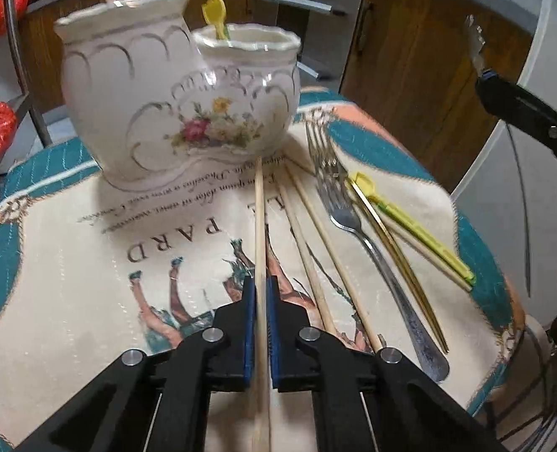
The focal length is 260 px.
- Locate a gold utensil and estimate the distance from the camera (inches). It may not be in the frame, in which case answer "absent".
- (x=396, y=250), 7 inches
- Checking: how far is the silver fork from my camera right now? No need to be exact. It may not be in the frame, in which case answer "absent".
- The silver fork appears at a camera distance of 7 inches.
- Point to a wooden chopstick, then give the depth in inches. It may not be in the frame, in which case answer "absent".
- (x=260, y=220), 6 inches
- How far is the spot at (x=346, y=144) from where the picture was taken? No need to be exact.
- Relative to the camera, the spot at (x=346, y=144) sits at a depth of 10 inches.
